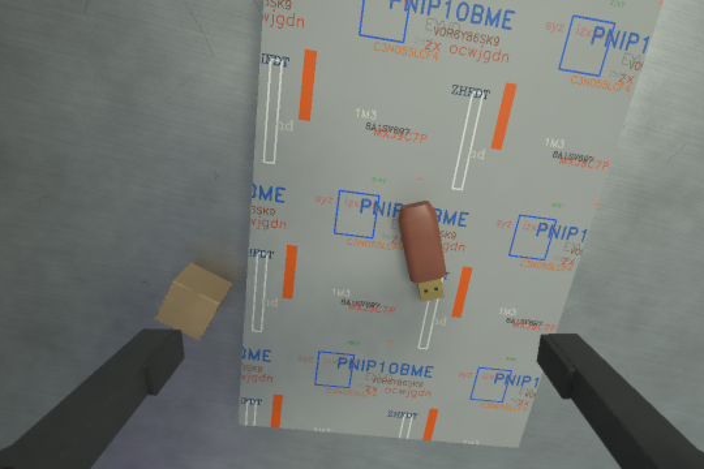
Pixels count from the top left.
[request] Does the TCP fall short of the book after 20cm along its heading?
[reply] no
[request] to point at the book how must the gripper move in left right and up down
(in cm)
[reply] right 4.3cm; up 5.2cm
[request] From the wrist camera's point of view, how high or low is the USB stick relative to the gripper's aim? (in cm)
[reply] up 0.4cm
[request] What's the left-right and up-down distance between where the gripper is pointing and the point at (702, 439)? (in cm)
[reply] right 23.9cm; down 15.7cm
[request] Left/right offset of the cube with respect to the end effector? (in cm)
[reply] left 8.8cm
[request] Operator check: the point at (287, 128) left or right of TCP?
[reply] left
[request] depth from camera for the USB stick
(in cm)
[reply] 19.7cm
[request] Which direction and how far sideways to align the fingertips with the USB stick? (in cm)
[reply] right 2.8cm
